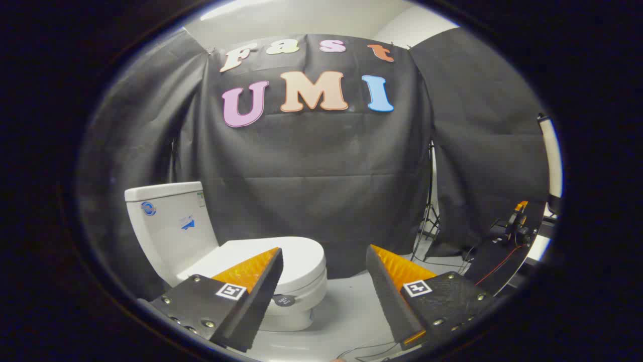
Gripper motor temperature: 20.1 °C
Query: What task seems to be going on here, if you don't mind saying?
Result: Possibly handling the toilet's lid or seat
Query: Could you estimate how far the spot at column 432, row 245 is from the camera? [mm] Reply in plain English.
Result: The depth is 1052 millimetres.
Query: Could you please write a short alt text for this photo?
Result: A fisheye view past two gripper fingers shows a white toilet in front of black curtains with colourful letters hung on them.
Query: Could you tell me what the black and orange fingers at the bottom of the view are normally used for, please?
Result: Gripping and holding objects
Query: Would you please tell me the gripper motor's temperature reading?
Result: The gripper motor's temperature reads 20.1 °C.
